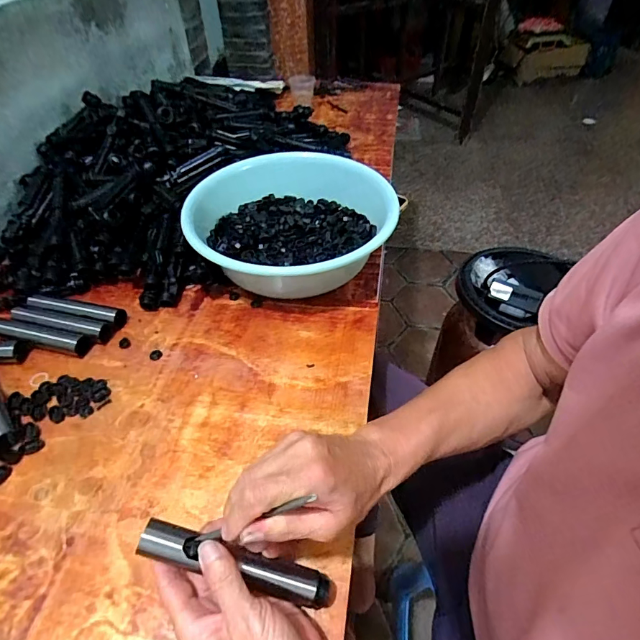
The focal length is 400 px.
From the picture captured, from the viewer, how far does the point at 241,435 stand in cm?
43.7

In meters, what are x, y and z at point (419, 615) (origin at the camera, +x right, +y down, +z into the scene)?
(0.204, 0.606, 0.829)

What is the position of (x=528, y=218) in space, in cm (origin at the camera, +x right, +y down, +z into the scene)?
(94.2, -45.9, 182.5)

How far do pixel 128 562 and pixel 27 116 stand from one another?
2.249 feet

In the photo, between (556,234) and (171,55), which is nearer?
(171,55)

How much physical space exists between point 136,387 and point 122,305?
0.484ft

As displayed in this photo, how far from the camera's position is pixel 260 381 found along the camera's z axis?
1.589 ft

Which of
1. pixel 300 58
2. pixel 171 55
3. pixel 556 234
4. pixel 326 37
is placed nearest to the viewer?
pixel 171 55

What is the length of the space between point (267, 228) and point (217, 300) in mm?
153

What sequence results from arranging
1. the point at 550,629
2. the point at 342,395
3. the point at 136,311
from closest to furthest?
1. the point at 550,629
2. the point at 342,395
3. the point at 136,311

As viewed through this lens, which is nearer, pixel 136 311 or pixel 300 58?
pixel 136 311

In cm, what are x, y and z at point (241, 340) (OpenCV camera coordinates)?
(-10.2, 2.7, 52.8)

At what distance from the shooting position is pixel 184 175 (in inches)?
25.95

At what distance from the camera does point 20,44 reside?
606 mm

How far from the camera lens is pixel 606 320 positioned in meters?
0.28

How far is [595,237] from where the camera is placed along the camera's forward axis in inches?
66.24

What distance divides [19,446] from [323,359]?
0.34 meters

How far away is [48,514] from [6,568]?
4.7 centimetres

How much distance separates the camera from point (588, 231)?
1721 mm

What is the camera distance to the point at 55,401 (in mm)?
462

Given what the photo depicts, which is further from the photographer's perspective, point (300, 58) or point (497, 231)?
point (300, 58)

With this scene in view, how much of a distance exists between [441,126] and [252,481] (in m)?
2.47

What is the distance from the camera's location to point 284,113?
0.77m
